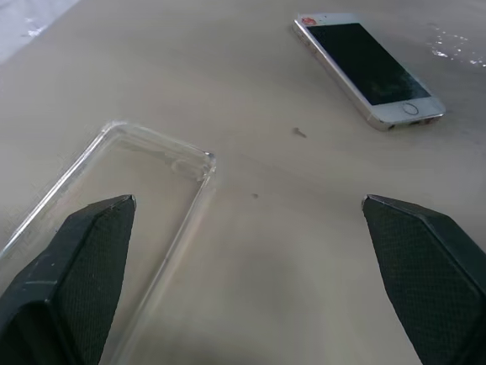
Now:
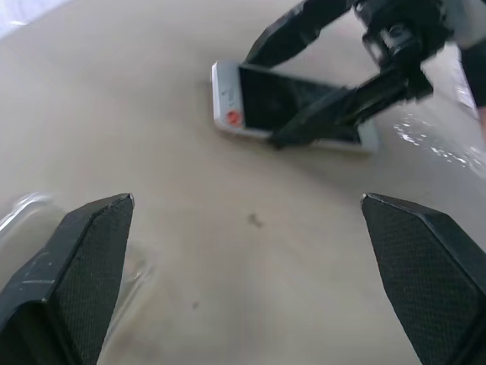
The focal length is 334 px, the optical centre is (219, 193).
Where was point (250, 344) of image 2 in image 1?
[306, 221]
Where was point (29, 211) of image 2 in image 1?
[112, 136]
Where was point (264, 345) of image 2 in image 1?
[318, 221]
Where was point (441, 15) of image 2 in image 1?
out of view
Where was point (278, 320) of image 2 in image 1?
[329, 203]
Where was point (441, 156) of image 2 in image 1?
[477, 66]
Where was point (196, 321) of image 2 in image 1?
[258, 206]
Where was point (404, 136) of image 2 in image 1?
[435, 52]
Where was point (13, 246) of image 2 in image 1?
[104, 162]
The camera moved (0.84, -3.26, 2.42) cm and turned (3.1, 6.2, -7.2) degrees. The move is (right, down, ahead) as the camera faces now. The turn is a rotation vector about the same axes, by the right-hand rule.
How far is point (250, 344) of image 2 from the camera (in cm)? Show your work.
Same point in image 1: (306, 221)
Lens distortion: small
Corrected for the turn = (306, 221) rotated by (-3.1, -6.2, 7.2) degrees = (264, 247)
Parallax in y = 247 - 344 = -97 px
Pixels from centre = 247 - 193 = 54 px
Depth = (focal length * move down - pixels from centre * move ahead) / parallax = (334 * (-3.26) - 54 * 2.42) / (-97) = (-1088.84 - 130.68) / (-97) = -1219.52 / (-97) = 12.6 cm
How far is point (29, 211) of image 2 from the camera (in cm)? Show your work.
Same point in image 1: (112, 136)
Lens distortion: small
Corrected for the turn = (112, 136) rotated by (-3.1, -6.2, 7.2) degrees = (79, 137)
Parallax in y = 137 - 211 = -74 px
Pixels from centre = 137 - 193 = -56 px
Depth = (focal length * move down - pixels from centre * move ahead) / parallax = (334 * (-3.26) - (-56) * 2.42) / (-74) = (-1088.84 - (-135.52)) / (-74) = -953.32 / (-74) = 12.9 cm
